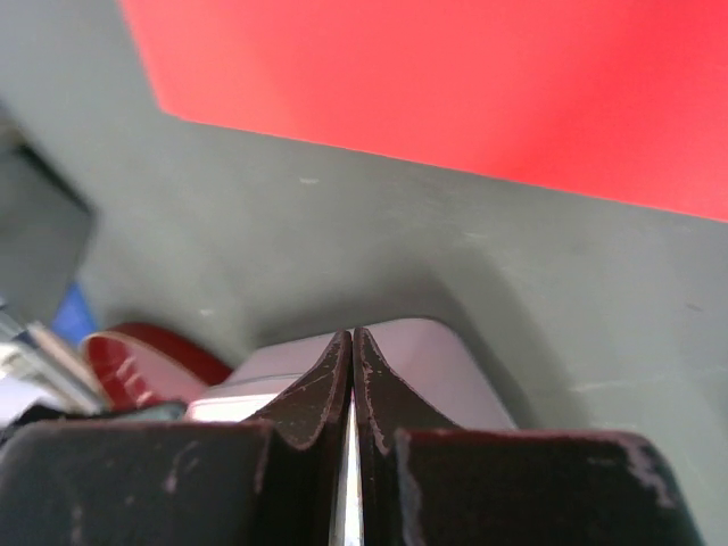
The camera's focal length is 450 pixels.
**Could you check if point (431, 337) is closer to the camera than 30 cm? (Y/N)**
Y.

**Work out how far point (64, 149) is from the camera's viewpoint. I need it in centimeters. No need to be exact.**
30 cm.

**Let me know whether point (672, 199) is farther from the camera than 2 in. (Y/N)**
Y.

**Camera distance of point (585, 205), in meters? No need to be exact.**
0.15 m.

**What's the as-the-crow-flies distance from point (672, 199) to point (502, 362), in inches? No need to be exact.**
5 in.

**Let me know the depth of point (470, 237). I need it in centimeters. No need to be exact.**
18 cm.

